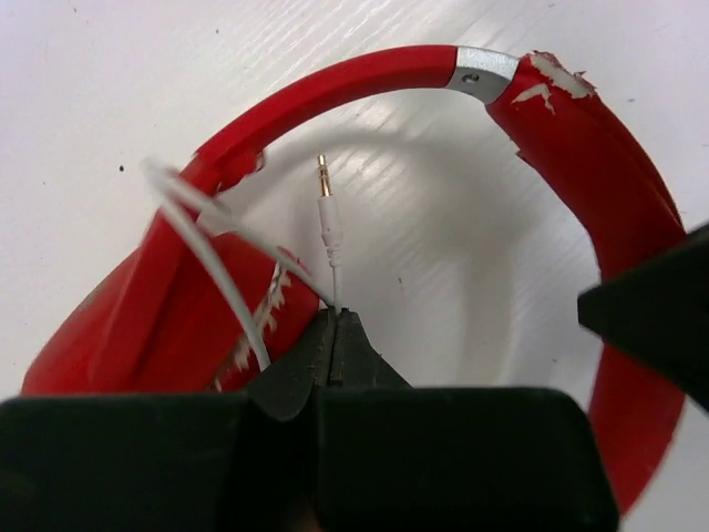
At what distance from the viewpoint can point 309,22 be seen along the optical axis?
16.6cm

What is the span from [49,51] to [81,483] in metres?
0.188

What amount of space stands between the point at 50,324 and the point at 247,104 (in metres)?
0.119

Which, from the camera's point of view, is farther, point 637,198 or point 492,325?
point 492,325

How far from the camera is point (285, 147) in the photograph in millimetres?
171

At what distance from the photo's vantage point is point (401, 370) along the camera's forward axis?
0.187m

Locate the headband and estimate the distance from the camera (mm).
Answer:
(367,77), 103 mm

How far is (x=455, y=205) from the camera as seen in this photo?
17.9 centimetres

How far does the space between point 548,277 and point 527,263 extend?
0.012 meters

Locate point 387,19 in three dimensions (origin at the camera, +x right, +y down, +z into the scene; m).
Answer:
(0.011, -0.096, 0.167)

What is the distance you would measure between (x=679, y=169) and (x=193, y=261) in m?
0.198

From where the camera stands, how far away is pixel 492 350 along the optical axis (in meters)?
0.189

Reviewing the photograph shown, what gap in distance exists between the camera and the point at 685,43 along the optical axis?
17.6 centimetres

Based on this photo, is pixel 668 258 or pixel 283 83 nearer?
pixel 668 258

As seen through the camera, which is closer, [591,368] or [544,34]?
[544,34]

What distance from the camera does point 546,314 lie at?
18.8cm

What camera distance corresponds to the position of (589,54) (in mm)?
174

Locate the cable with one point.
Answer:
(331, 238)

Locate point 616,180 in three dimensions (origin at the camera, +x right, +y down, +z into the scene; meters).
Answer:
(0.062, -0.021, 0.103)
